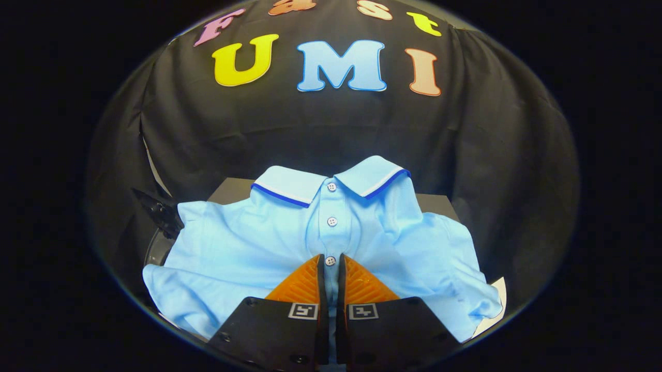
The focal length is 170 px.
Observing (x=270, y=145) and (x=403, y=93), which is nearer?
(x=403, y=93)

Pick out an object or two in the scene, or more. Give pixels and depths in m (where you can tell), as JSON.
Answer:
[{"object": "light blue polo shirt", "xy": [248, 248], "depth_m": 0.145}, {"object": "white sheet", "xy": [502, 291]}]

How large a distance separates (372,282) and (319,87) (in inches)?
28.18

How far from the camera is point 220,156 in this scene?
2.209 ft

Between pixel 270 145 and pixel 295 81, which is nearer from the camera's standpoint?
pixel 295 81

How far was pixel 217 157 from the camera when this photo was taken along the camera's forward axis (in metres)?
0.67

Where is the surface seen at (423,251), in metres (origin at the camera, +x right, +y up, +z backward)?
(0.084, -0.066, -0.140)

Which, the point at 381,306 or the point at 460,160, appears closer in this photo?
the point at 381,306

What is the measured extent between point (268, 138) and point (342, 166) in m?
0.37

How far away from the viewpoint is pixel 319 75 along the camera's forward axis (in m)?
0.51

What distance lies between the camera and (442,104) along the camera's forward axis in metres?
0.54

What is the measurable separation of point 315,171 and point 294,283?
0.73 metres

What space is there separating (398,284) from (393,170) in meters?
0.14

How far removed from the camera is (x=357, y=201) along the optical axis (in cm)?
18.8

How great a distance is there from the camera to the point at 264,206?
19.4cm

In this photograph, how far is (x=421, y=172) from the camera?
2.527 ft

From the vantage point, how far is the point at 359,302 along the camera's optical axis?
75 millimetres

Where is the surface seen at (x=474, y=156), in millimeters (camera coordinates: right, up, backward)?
(598, 180, -536)
